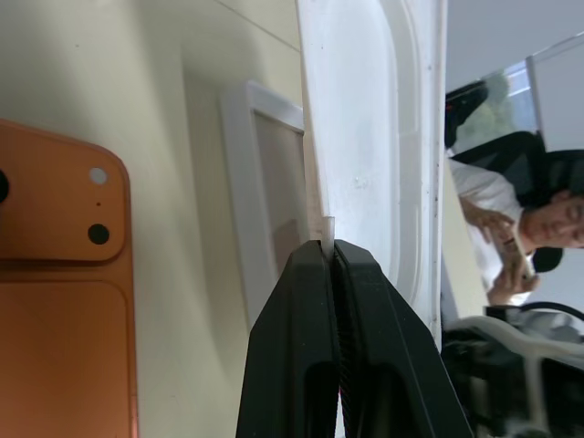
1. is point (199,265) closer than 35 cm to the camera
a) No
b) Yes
b
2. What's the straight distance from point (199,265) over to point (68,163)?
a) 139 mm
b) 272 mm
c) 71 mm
c
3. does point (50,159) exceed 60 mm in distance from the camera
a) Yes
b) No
a
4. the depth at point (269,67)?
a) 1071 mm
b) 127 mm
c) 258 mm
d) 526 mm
c
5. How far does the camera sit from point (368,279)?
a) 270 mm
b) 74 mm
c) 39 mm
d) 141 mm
b
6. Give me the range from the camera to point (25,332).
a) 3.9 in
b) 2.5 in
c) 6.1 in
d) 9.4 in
a
